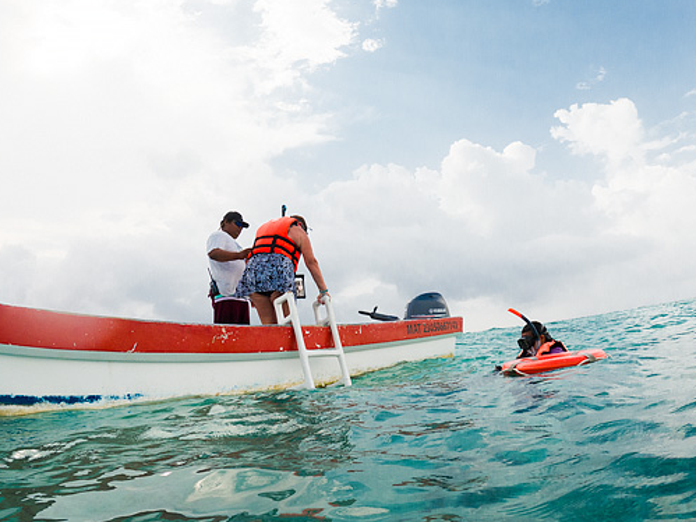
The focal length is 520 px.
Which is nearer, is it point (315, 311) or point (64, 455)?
point (64, 455)

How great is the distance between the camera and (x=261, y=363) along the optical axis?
7.90 m

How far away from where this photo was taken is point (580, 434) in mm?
3845

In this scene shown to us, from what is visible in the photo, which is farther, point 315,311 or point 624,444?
point 315,311

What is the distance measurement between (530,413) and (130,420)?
3.95 metres

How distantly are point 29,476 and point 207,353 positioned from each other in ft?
12.6

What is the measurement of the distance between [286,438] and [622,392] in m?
3.60

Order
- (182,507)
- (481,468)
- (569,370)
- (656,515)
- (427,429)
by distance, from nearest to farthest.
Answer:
1. (656,515)
2. (182,507)
3. (481,468)
4. (427,429)
5. (569,370)

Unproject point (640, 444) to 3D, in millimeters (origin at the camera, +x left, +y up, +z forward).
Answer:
(-1898, -1194, 3331)

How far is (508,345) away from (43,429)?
17609 mm

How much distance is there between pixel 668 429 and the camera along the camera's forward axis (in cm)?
361

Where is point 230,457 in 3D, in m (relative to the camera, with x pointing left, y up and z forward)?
(0.80, -1.35, 3.56)

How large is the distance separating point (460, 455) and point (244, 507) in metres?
1.61

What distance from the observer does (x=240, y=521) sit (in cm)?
246

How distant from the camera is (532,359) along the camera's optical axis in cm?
821

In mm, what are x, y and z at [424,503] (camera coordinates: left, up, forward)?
(-398, -1258, 2679)

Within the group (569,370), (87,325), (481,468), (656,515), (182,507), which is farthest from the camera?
(569,370)

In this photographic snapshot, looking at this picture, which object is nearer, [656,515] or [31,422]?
[656,515]

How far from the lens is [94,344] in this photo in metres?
6.00

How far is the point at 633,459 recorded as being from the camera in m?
3.02

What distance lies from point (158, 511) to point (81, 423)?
121 inches

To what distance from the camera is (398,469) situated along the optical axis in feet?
10.8

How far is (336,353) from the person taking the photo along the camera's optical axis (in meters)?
8.96
